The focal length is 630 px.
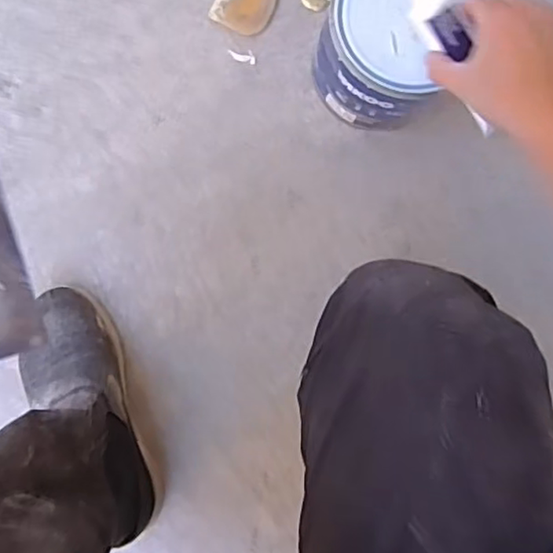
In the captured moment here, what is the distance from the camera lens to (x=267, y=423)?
2.337 feet

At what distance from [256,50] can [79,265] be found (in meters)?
0.316

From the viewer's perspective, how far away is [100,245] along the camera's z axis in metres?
0.699

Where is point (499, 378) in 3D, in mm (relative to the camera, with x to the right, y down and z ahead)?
(157, 70, 472)

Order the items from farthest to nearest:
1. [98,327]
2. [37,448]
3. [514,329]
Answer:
[98,327] → [514,329] → [37,448]

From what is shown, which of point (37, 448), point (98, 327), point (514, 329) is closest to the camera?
point (37, 448)

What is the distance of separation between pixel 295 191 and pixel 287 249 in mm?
66

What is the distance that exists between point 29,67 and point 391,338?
50.8 centimetres

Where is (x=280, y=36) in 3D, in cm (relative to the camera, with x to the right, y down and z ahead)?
(0.5, -27.6, 70.0)

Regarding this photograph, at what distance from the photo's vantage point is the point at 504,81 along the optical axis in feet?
1.562

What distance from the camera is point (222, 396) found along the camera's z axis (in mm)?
714

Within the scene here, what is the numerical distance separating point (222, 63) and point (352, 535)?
0.497 meters

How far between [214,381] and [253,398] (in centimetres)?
4.7

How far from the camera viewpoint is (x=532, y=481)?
0.436 meters

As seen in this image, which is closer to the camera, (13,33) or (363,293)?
(363,293)

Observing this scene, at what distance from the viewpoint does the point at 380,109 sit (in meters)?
0.618

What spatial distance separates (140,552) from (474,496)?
420 mm

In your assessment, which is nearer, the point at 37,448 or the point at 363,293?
the point at 37,448

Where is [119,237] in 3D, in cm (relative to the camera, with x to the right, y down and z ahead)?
(-17.8, -4.4, 70.1)

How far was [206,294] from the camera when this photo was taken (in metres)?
0.709

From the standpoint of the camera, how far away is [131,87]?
0.698 metres

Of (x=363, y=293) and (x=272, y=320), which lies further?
(x=272, y=320)

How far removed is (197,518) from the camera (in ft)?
2.339
